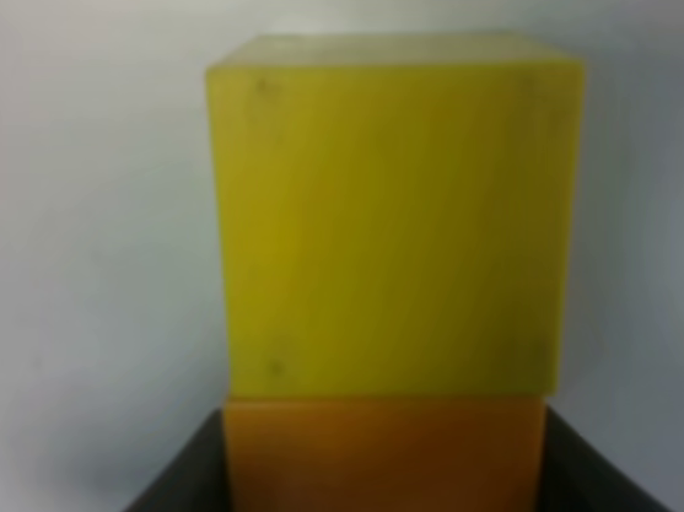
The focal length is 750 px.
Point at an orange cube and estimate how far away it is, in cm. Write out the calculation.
Position in the image: (381, 473)
Endpoints: (229, 475), (538, 475)
Size in pixels = 538 - 229 = 309 px
Physical size ≈ 4.4 cm
Depth = focal length * physical size / size in pixels = 750 * 4.4 / 309 = 10.7 cm
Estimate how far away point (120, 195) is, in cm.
12.3
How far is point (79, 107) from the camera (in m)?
0.118
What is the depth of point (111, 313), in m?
0.130
